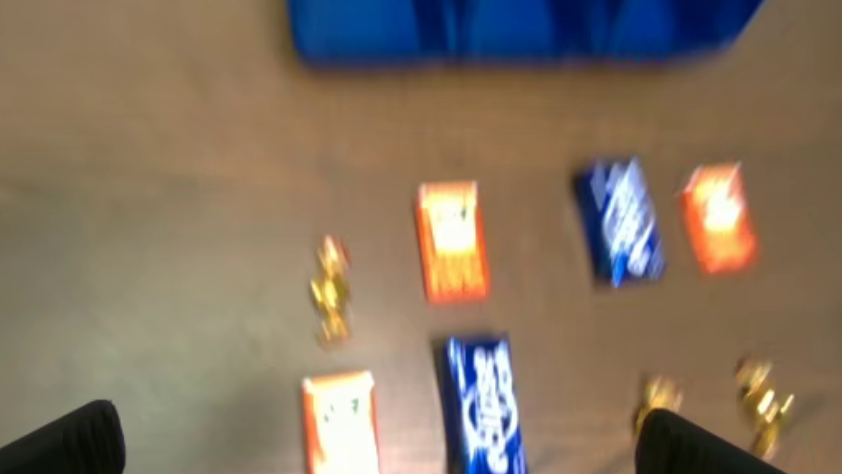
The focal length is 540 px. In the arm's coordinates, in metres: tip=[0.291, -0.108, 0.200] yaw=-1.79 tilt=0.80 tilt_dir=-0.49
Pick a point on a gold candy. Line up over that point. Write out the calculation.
Gold candy: at (331, 289)
Spot straight below the gripper: (287, 413)
Error right in the image ≈ 0.020 m
Error up in the image ≈ 0.070 m
Image right, in the arm's axes = (cos(yaw), sin(yaw)) = (cos(-1.79), sin(-1.79)) = (-0.217, -0.976)
Image up, in the arm's axes = (-sin(yaw), cos(yaw)) = (0.976, -0.217)
Move = error right × image right + error up × image up = 0.020 × (-0.217, -0.976) + 0.070 × (0.976, -0.217) = (0.064, -0.035) m
Goal = tip + move = (0.291, -0.108) + (0.064, -0.035) = (0.355, -0.143) m
Length of the move = √(0.064² + (-0.035)²) = 0.073 m
Lined up already (within 0.02 m)? 0.073 ≥ 0.02, so no
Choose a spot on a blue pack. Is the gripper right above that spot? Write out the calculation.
Blue pack: at (619, 222)
Spot straight below the gripper: (287, 413)
Error right in the image ≈ 0.200 m
Error up in the image ≈ 0.122 m
Image right, in the arm's axes = (cos(yaw), sin(yaw)) = (cos(-1.79), sin(-1.79)) = (-0.217, -0.976)
Image up, in the arm's axes = (-sin(yaw), cos(yaw)) = (0.976, -0.217)
Move = error right × image right + error up × image up = 0.200 × (-0.217, -0.976) + 0.122 × (0.976, -0.217) = (0.076, -0.222) m
Goal = tip + move = (0.291, -0.108) + (0.076, -0.222) = (0.367, -0.330) m
Length of the move = √(0.076² + (-0.222)²) = 0.235 m
Lined up (within 0.02 m)? 0.235 ≥ 0.02, so no
